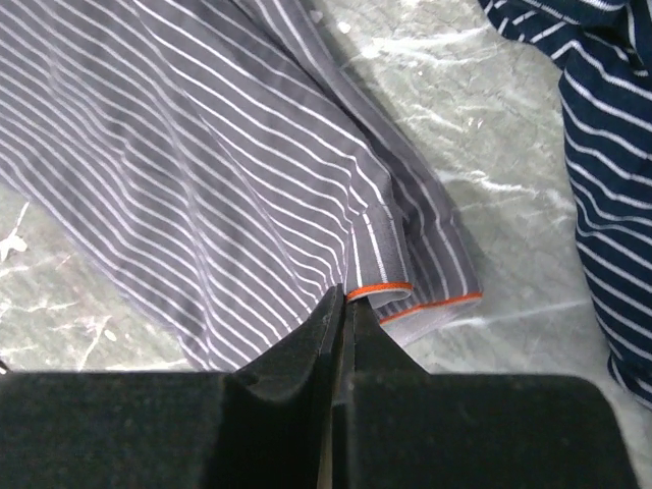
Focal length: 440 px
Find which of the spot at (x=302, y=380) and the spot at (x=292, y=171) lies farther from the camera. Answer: The spot at (x=292, y=171).
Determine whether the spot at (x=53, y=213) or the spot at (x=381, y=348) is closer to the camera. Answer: The spot at (x=381, y=348).
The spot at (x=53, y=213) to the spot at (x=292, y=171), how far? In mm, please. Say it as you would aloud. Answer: One hundred thirty-eight millimetres.
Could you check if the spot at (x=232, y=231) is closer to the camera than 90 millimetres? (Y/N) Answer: N.
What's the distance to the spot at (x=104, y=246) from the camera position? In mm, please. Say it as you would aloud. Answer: Two hundred twenty millimetres.
